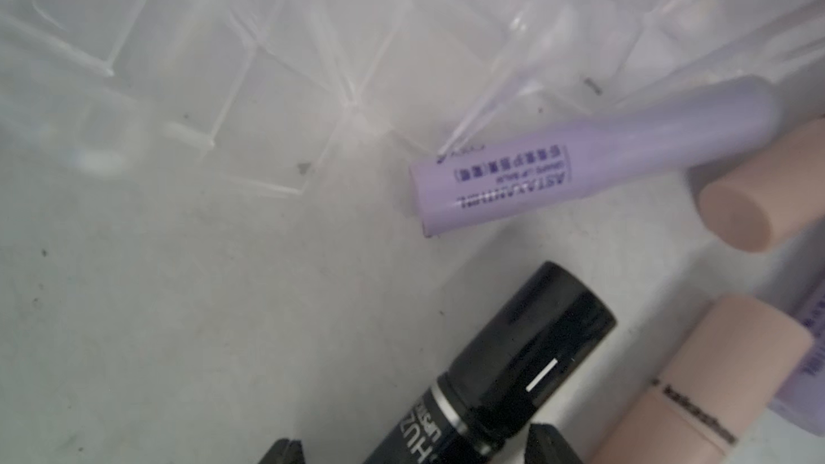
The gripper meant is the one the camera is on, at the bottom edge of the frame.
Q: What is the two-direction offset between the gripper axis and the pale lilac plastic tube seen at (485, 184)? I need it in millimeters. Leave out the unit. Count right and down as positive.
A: (20, -60)
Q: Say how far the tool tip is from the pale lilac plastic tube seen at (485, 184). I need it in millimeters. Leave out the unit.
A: 66
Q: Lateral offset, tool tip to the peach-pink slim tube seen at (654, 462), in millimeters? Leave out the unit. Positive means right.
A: 57
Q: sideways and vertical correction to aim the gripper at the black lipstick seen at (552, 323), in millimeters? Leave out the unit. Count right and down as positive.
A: (35, -34)
